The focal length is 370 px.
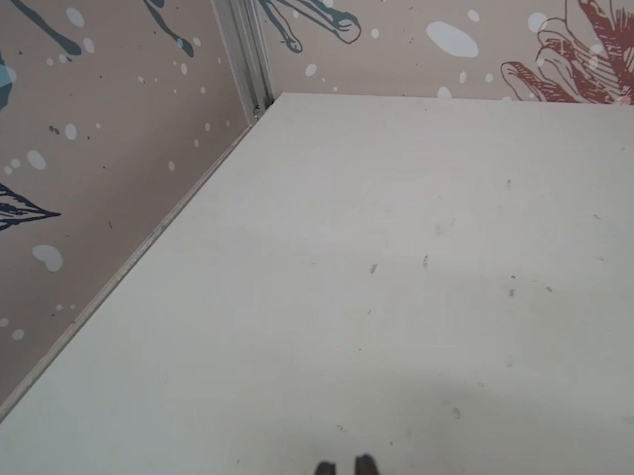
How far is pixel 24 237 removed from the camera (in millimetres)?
329

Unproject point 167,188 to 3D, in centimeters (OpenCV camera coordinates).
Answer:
(-17.4, -5.2, 46.2)

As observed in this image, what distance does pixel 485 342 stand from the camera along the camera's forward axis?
0.23m

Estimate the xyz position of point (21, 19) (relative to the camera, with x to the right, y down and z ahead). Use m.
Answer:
(-0.225, -0.155, 0.313)

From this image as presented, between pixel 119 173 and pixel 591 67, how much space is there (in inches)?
20.74

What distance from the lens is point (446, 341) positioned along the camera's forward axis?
235mm

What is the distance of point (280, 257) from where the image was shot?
0.31 m

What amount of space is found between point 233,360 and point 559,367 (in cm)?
20.6

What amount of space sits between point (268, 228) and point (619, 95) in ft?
1.39

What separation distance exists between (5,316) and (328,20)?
456mm

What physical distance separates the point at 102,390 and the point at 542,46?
0.53 m

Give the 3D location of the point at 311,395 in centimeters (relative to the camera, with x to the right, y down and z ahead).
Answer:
(-0.3, 9.2, 22.7)

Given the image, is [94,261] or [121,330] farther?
[94,261]

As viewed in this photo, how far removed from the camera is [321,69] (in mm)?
538

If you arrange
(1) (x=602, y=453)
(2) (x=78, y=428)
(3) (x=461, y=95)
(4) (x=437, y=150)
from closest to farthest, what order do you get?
(1) (x=602, y=453), (2) (x=78, y=428), (4) (x=437, y=150), (3) (x=461, y=95)

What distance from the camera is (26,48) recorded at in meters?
0.32

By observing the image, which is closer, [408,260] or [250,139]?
[408,260]

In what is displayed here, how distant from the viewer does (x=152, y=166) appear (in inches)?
17.24

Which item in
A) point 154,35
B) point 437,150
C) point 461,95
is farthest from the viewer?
point 461,95

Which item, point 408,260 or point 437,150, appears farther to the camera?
point 437,150

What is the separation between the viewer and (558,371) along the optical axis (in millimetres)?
209

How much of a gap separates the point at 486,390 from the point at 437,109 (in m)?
0.33

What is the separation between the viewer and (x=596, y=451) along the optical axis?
0.581 feet
